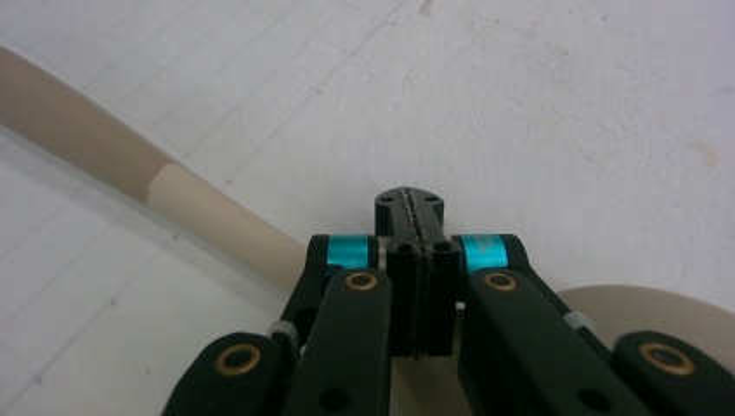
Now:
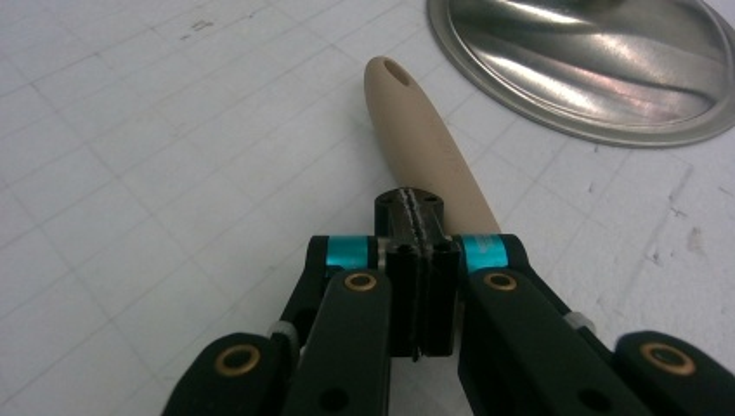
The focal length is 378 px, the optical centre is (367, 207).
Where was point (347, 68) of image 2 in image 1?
out of view
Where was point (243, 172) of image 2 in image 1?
[93, 18]
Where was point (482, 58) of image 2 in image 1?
out of view
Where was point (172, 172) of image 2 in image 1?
[40, 24]
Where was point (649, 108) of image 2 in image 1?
out of view
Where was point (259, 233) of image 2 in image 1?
[103, 49]
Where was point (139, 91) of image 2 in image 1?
out of view
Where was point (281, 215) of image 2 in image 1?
[120, 37]
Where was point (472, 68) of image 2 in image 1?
out of view
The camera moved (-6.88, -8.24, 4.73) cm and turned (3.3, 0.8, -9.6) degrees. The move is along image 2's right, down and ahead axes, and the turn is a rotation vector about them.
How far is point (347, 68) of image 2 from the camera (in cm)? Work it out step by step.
Same point in image 1: out of view, so can't triangulate
Depth by eye: about 15.1 cm
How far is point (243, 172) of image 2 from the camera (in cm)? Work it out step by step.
Same point in image 1: (93, 18)
Lens distortion: small
Without the rotation = (93, 18) rotated by (-3.3, -0.8, 9.6) degrees = (126, 1)
Shift in y = 1 - 172 = -171 px
Pixels from centre = 1 - 207 = -206 px
Depth = (focal length * move down - pixels from centre * move ahead) / shift = (378 * (-8.24) - (-206) * 4.73) / (-171) = (-3114.72 - (-974.38)) / (-171) = -2140.34 / (-171) = 12.5 cm
